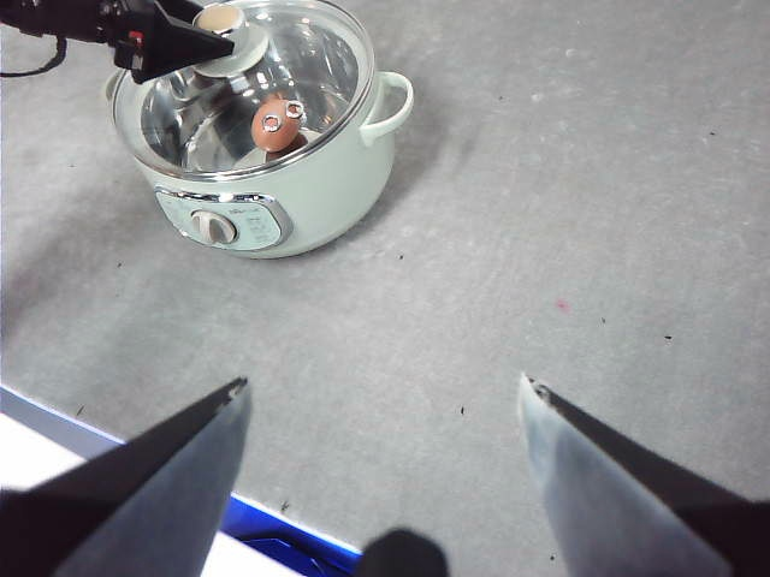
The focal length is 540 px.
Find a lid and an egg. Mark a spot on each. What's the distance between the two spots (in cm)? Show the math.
Lid: pixel (303, 53), depth ≈ 53.1 cm
Egg: pixel (277, 123), depth ≈ 52.5 cm
Gap in the image plane ≈ 7.4 cm
Depth gap = 53.1 - 52.5 = 0.6 cm
Total distance = sqrt(gap in the image plane^2 + depth gap^2) = sqrt(7.4^2 + 0.6^2) = 7.4 cm
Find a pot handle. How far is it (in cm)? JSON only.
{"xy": [389, 78], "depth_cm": 48.6}
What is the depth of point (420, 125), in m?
0.614
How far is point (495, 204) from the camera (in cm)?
54.8
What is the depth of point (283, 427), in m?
0.462
